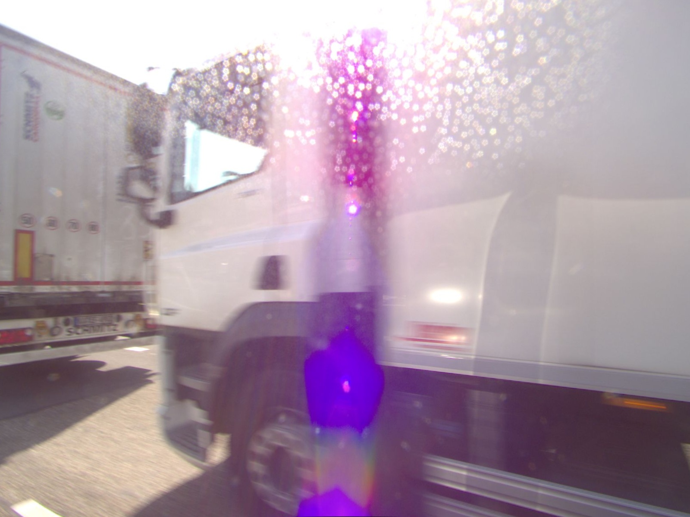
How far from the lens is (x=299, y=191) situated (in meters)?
2.24

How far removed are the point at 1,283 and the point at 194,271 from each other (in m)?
3.54

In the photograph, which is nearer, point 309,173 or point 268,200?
point 309,173

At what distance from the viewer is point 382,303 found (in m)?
2.33

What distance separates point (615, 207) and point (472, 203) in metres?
0.48

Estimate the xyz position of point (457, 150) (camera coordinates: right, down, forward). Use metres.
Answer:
(0.44, -0.41, 1.67)

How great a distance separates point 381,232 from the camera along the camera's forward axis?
2.42m

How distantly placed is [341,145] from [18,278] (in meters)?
4.55

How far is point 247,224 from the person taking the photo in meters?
2.44

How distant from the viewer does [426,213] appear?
64.1 inches

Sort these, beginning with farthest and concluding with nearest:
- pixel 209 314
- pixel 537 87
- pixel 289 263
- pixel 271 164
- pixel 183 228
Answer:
1. pixel 183 228
2. pixel 209 314
3. pixel 271 164
4. pixel 289 263
5. pixel 537 87

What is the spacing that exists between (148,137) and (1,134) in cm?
331

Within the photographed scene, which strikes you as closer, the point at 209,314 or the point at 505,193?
the point at 505,193

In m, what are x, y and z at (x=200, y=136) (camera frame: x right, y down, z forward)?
(-0.93, -0.75, 2.72)

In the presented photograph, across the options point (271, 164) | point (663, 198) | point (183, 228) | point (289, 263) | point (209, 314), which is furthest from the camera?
point (183, 228)

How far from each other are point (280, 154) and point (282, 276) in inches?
25.4

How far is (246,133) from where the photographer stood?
91.3 inches

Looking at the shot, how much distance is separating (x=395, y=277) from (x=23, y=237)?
479 cm

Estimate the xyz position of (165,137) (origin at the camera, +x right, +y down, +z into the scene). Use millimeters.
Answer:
(-1173, -760, 2787)

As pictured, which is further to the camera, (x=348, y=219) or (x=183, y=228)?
(x=183, y=228)

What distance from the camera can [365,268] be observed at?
7.31 feet

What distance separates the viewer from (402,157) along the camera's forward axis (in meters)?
2.01

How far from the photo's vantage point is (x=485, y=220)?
154 cm
